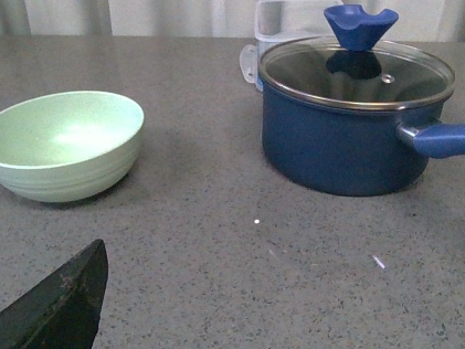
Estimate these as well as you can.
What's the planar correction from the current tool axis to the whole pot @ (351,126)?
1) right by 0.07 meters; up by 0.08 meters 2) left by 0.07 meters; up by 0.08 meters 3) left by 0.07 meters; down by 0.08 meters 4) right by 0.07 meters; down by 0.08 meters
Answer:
4
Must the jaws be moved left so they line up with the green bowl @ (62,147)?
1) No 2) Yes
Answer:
2
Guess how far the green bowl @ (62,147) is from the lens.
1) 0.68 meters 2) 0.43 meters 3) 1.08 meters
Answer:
2
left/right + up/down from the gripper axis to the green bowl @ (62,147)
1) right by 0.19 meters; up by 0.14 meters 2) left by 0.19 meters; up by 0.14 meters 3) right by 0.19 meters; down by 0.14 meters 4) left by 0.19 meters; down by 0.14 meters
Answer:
4
